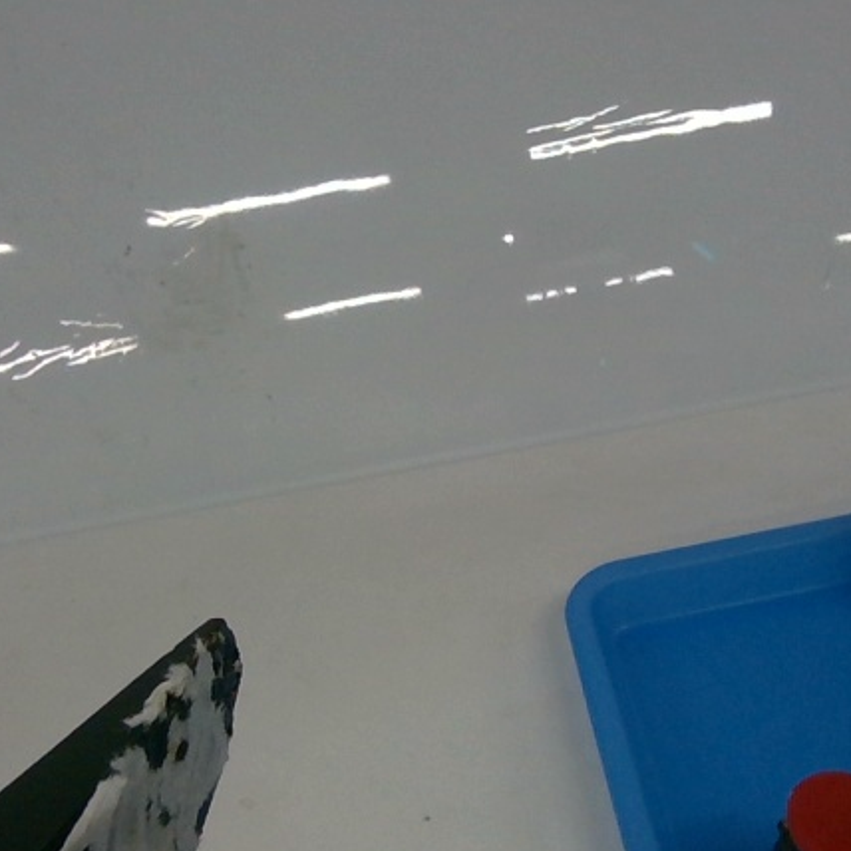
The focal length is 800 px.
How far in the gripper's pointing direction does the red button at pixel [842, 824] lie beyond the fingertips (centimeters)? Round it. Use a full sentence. The red button at pixel [842, 824] lies ahead of the gripper tips, along the gripper axis, by 9 centimeters.
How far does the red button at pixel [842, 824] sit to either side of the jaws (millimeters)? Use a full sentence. To be in line with the red button at pixel [842, 824], the fingertips should slide 106 millimeters to the right.
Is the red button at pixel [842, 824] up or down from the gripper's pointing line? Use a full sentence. In the gripper's own frame, the vertical direction toward the red button at pixel [842, 824] is down.
